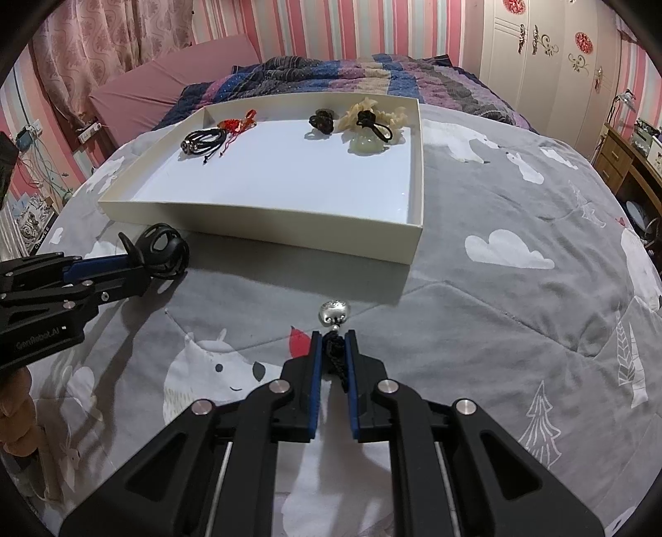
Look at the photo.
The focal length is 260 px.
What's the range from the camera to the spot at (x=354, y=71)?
119.9 centimetres, roughly.
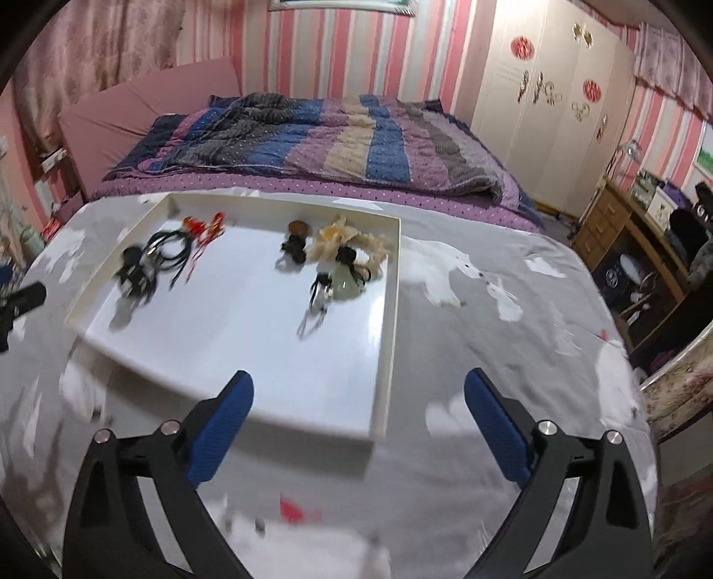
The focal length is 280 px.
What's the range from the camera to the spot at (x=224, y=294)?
25.3 centimetres, roughly.
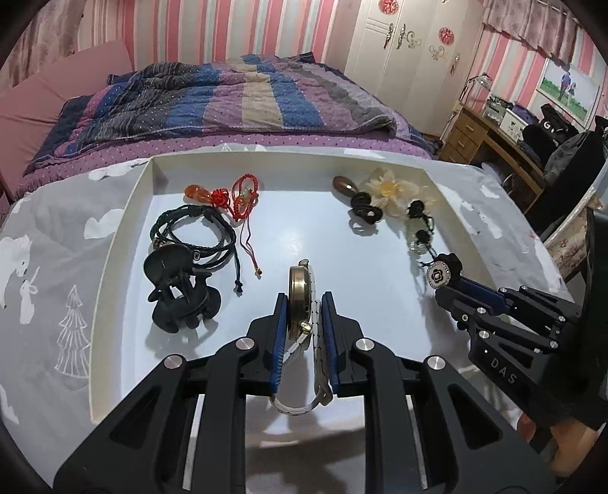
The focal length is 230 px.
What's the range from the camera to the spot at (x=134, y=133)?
70.2 centimetres, roughly.
